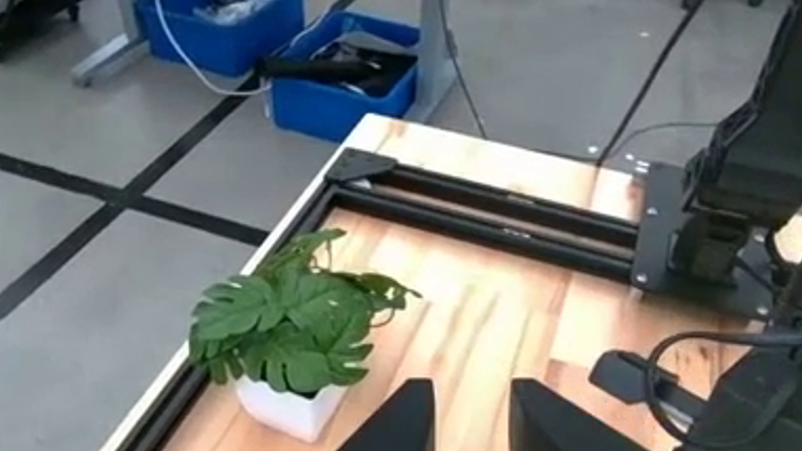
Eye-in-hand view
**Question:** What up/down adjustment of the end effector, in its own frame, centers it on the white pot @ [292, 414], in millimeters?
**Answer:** down: 184 millimeters

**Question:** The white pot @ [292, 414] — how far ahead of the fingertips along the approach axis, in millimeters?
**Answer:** around 321 millimeters

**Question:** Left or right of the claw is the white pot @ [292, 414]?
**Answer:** left

